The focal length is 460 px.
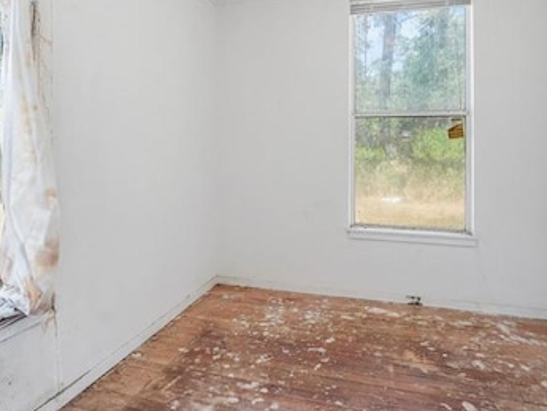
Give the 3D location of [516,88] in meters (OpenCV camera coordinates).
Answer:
(1.76, -0.87, 3.51)

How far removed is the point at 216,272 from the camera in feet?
13.9

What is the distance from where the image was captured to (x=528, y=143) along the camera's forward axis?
3.54 meters

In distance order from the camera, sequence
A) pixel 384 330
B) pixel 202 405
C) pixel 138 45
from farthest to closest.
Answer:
pixel 384 330 → pixel 138 45 → pixel 202 405

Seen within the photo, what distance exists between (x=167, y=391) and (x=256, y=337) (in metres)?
0.82

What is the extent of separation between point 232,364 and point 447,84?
104 inches

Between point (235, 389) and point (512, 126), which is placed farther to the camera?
point (512, 126)

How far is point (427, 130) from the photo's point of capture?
377cm

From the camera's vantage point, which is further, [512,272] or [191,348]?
[512,272]

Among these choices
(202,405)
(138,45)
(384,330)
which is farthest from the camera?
(384,330)

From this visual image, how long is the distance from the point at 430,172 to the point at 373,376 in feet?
5.87

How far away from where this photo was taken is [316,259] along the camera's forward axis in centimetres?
403

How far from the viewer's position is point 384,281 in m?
3.90

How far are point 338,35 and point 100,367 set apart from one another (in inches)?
118

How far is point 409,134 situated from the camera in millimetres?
3801

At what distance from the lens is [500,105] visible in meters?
3.55

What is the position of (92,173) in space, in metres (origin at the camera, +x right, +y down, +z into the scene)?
(-0.98, -0.17, 2.40)

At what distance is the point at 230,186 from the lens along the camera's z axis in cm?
416

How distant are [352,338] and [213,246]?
152 centimetres

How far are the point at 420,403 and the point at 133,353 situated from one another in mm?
1623

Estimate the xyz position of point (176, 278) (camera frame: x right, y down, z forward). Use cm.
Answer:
(-74, 54, 348)

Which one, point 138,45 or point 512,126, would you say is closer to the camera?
point 138,45

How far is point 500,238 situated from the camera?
3660 millimetres
